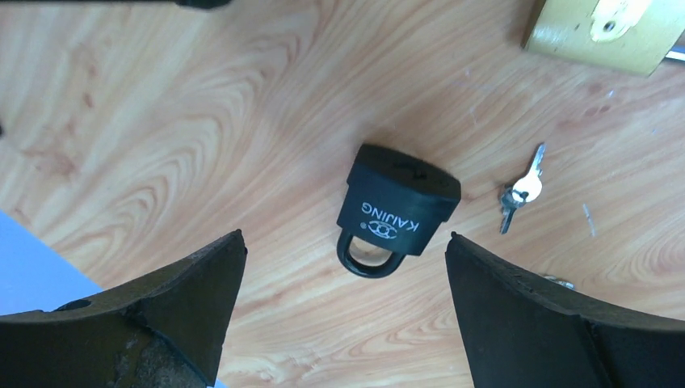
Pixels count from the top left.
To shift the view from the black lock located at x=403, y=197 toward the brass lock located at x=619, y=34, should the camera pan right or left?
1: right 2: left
1
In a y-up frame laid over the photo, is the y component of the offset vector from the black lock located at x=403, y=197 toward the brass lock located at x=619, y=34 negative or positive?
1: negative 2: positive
2
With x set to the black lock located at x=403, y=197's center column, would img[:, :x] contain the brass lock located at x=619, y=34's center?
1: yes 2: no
2
